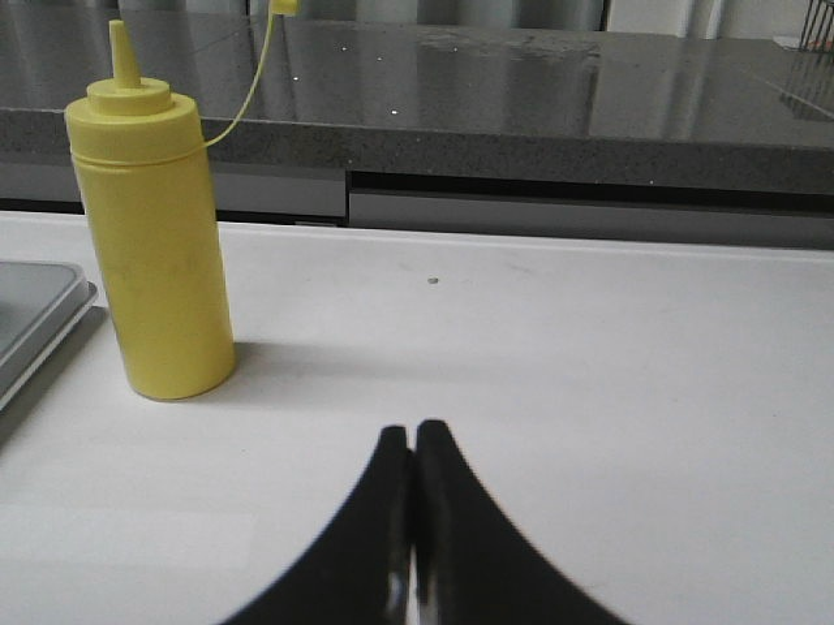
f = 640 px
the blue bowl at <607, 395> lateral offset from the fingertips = not found
fingertip-to-seasoning bottle distance = 245 millimeters
